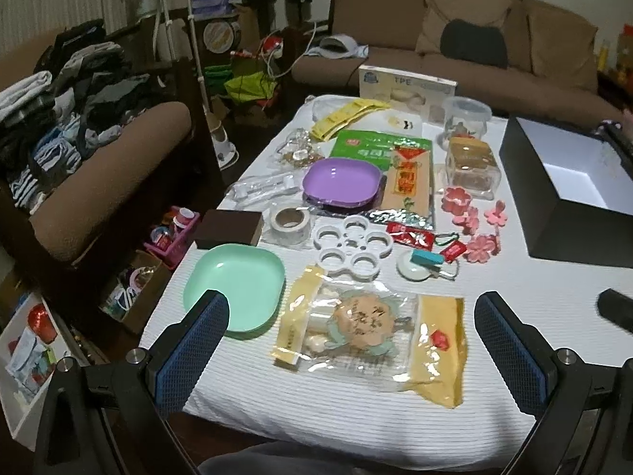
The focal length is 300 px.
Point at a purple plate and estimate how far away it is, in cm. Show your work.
Position in the image: (348, 183)
Edges: (305, 176), (378, 188)
Apparent span = √((378 - 305)² + (188 - 176)²) = 74 px
Actual span ≈ 13.1 cm
Depth = focal length · actual span / apparent span = 300 · 13.1 / 74 = 53.1 cm
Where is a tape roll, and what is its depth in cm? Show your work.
Position in the image: (290, 222)
Edges: (270, 226), (310, 224)
Apparent span = √((310 - 270)² + (226 - 224)²) = 40 px
Actual span ≈ 5.9 cm
Depth = focal length · actual span / apparent span = 300 · 5.9 / 40 = 44.2 cm
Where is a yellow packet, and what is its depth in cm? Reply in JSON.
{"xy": [325, 129], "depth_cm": 67.3}
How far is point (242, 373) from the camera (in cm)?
27.8
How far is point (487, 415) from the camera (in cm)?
23.6
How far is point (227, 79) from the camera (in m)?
1.516
